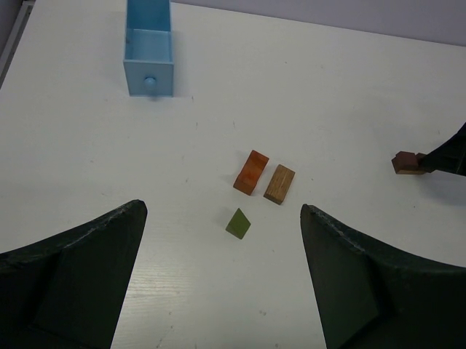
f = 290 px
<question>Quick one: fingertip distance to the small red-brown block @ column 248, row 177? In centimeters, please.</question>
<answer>28.4 centimeters</answer>
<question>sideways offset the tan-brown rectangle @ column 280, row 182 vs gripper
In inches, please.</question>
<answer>right 3.1 inches</answer>
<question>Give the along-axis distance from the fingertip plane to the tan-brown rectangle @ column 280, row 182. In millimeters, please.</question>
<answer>196 millimeters</answer>
